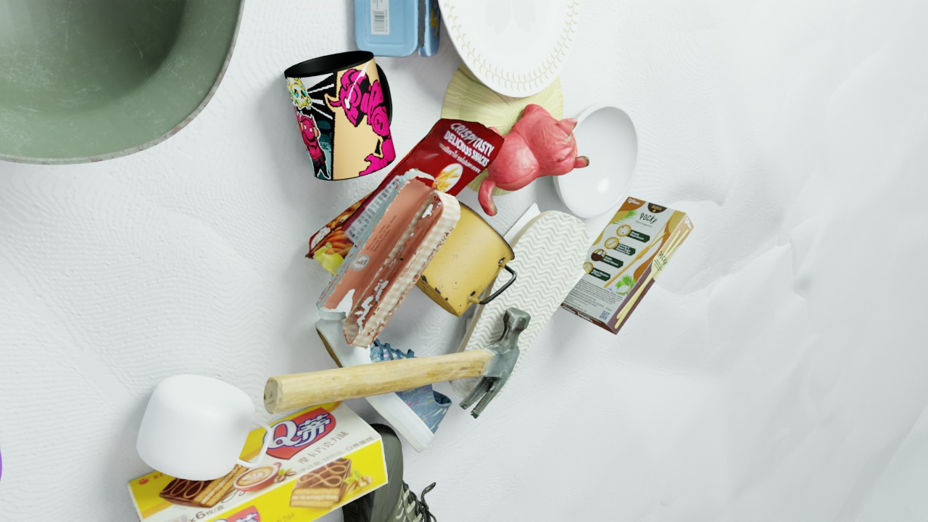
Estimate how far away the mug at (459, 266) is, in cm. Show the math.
Opposite edges: (490, 224), (444, 308)
True size ≈ 10.6 cm
Size in pixels = √((490 − 444)² + (308 − 224)²) = 96 px
Focal length ≈ 670 px
Distance = focal length × true size ÷ size in pixels = 670 × 10.6 ÷ 96 = 74.0 cm
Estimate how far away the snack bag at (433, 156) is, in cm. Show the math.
Opposite edges: (325, 268), (482, 126)
True size ≈ 21.0 cm
Size in pixels = √((482 − 325)² + (268 − 126)²) = 212 px
Distance = focal length × true size ÷ size in pixels = 670 × 21.0 ÷ 212 = 66.4 cm
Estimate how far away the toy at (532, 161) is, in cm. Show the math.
Opposite edges: (477, 197), (577, 144)
True size ≈ 12.1 cm
Size in pixels = √((577 − 477)² + (197 − 144)²) = 113 px
Distance = focal length × true size ÷ size in pixels = 670 × 12.1 ÷ 113 = 71.7 cm
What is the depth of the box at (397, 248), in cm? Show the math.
Opposite edges: (451, 195), (345, 342)
True size ≈ 16.8 cm
Size in pixels = √((451 − 345)² + (342 − 195)²) = 181 px
Distance = focal length × true size ÷ size in pixels = 670 × 16.8 ÷ 181 = 62.2 cm
